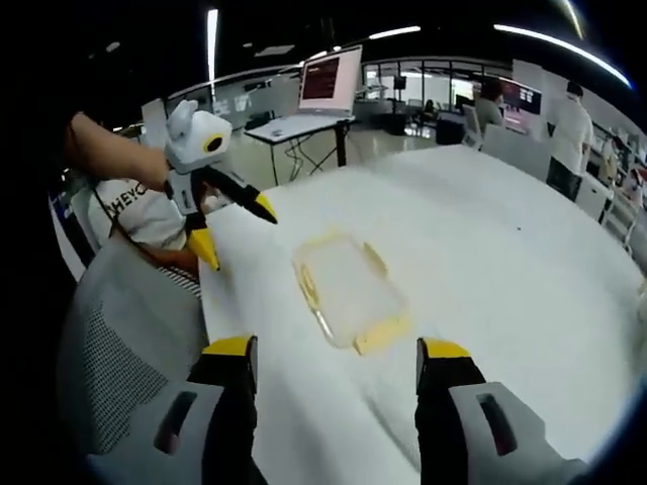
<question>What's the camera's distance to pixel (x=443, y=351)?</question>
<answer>~0.082m</answer>
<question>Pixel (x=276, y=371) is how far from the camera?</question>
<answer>~0.198m</answer>
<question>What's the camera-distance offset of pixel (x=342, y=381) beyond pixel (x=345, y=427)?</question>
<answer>~0.040m</answer>
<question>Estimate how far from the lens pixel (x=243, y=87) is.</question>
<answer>~4.049m</answer>
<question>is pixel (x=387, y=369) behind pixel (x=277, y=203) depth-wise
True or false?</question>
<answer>False</answer>
